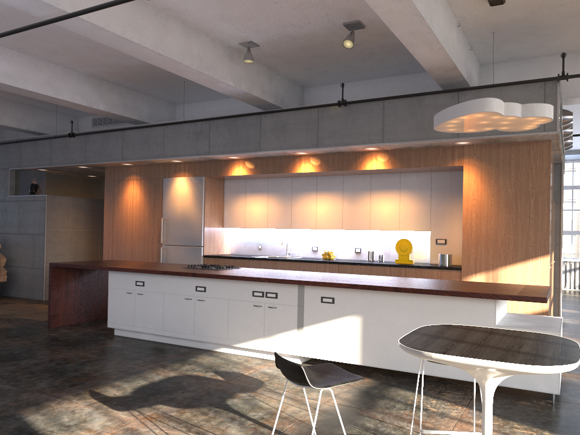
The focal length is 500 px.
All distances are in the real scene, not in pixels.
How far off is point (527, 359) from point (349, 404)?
2433mm

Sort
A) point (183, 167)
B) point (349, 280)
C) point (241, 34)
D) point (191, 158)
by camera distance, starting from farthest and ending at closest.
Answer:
point (183, 167)
point (191, 158)
point (241, 34)
point (349, 280)

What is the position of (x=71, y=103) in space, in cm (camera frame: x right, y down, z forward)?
(-382, -199, 800)

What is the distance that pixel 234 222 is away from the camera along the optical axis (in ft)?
30.4

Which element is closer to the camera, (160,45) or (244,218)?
(160,45)

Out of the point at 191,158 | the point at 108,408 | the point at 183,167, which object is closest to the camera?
the point at 108,408

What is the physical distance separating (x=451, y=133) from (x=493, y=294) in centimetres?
264

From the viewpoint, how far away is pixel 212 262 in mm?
8803

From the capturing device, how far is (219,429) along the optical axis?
3.75 m

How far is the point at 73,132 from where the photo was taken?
9693 millimetres

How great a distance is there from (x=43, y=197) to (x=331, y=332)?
7626mm

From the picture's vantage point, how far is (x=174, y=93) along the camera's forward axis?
30.0 feet

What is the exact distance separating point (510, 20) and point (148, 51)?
4.13 metres

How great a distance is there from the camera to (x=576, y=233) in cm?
1440

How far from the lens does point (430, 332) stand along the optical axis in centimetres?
277

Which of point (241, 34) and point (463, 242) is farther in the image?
point (463, 242)

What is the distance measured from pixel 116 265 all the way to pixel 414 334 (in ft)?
17.9

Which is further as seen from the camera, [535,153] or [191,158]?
[191,158]

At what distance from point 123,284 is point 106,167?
4085 millimetres

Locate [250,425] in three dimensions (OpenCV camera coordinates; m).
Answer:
(-0.47, 1.50, 3.83)

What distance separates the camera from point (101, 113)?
8.66 m

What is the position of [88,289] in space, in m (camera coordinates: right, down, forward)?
(-3.53, 0.96, 7.94)

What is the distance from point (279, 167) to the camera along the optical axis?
8205 mm
